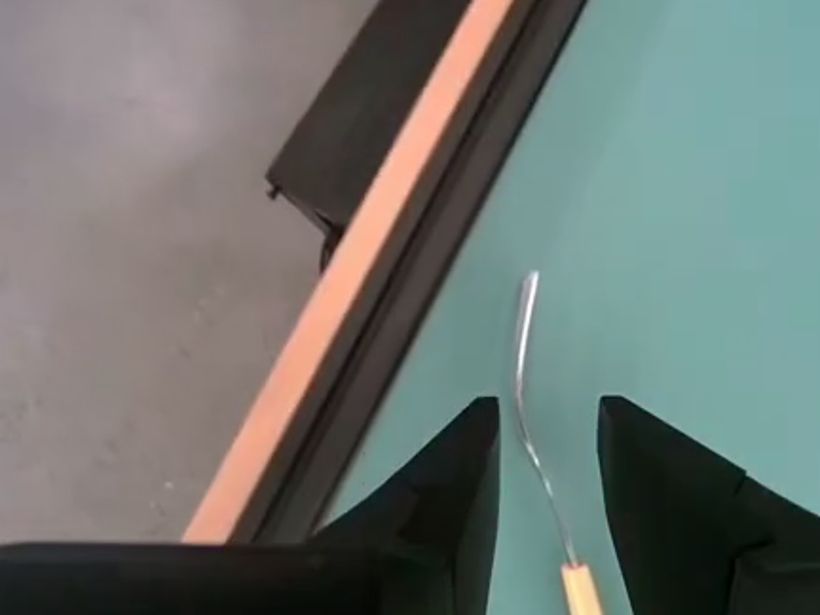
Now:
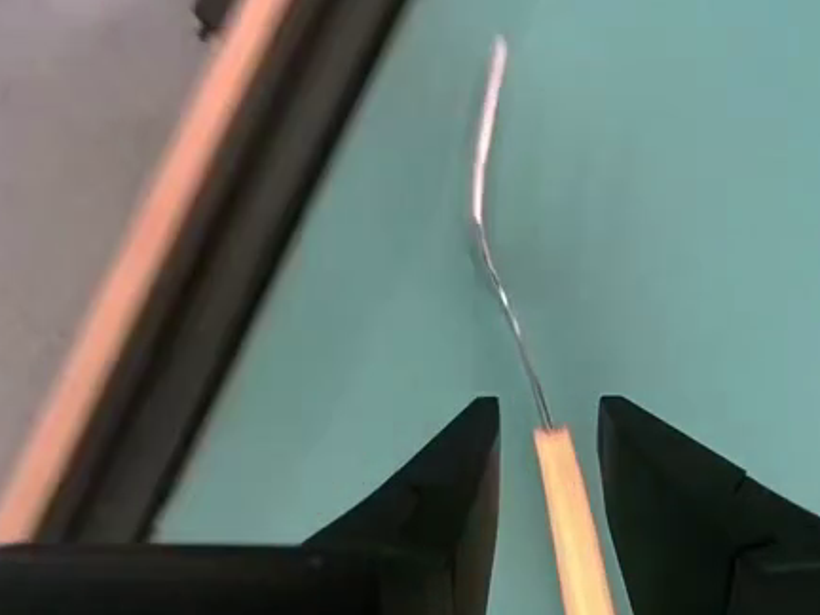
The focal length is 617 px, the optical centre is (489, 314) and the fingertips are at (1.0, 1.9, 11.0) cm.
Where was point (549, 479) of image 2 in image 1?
[573, 602]
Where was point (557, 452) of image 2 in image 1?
[579, 582]
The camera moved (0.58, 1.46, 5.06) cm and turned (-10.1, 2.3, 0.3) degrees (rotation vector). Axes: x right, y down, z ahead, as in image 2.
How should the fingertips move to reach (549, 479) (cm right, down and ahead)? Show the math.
Match in image 1: (573, 602)
Lens distortion: small
Without the rotation = (573, 602) rotated by (10.1, -2.3, -0.3) degrees = (545, 477)
Disparity in x = 545 − 549 = -4 px, too small to triangulate
Estimated depth ≈ 14.9 cm
Right of the camera = (x − centre x) × depth / focal length = (549 − 489) × 14.9 / 617 = 1.4 cm
Down from the camera = (y − centre y) × depth / focal length = (479 − 314) × 14.9 / 617 = 4.0 cm
Offset = (right, down, depth) − fingertips = (1.4, 4.0, 14.9) − (1.0, 1.9, 11.0) = (0.4, 2.1, 3.9) cm
Between the fingers? no
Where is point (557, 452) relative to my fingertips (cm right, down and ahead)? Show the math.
Match in image 1: (579, 582)
Lens distortion: small
Without the rotation = (579, 582) rotated by (10.1, -2.3, -0.3) degrees = (550, 459)
Disparity in x = 550 − 557 = -7 px, too small to triangulate
Estimated depth ≈ 14.9 cm
Right of the camera = (x − centre x) × depth / focal length = (557 − 489) × 14.9 / 617 = 1.6 cm
Down from the camera = (y − centre y) × depth / focal length = (452 − 314) × 14.9 / 617 = 3.3 cm
Offset = (right, down, depth) − fingertips = (1.6, 3.3, 14.9) − (1.0, 1.9, 11.0) = (0.6, 1.4, 3.9) cm
Between the fingers? no
